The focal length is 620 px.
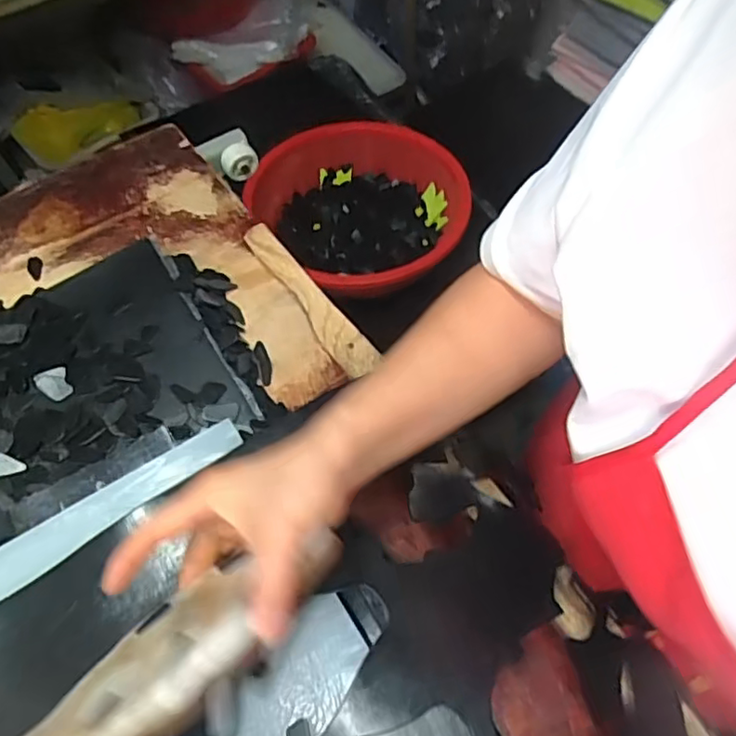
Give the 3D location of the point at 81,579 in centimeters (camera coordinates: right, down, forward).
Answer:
(-19.7, 14.5, 42.4)

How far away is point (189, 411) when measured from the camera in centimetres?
53.8

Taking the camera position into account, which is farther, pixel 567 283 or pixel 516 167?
pixel 516 167

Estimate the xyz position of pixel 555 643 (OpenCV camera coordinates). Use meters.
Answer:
(0.136, 0.200, 0.448)

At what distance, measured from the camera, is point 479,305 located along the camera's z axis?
0.414m

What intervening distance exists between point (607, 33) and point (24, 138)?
5.114 feet

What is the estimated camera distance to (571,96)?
175.7 centimetres

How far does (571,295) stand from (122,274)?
1.565 feet

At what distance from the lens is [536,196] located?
36.5 centimetres

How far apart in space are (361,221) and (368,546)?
86.0cm

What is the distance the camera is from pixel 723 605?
260 mm

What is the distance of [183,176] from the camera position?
708 millimetres

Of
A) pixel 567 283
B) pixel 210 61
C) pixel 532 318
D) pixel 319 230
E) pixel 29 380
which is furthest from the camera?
pixel 210 61

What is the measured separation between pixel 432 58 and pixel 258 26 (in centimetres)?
52.2

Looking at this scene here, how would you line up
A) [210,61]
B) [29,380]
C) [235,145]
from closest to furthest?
[29,380]
[235,145]
[210,61]

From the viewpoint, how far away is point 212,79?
1.698 m

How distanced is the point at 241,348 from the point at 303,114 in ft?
3.796

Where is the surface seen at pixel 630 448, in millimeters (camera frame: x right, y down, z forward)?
(123, 38, 289)

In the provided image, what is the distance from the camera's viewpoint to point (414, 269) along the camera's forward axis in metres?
1.019

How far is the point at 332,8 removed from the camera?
6.436 feet

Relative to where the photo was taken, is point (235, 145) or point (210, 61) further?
point (210, 61)

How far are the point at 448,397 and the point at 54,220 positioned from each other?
0.513 metres

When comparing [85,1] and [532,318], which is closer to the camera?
[532,318]
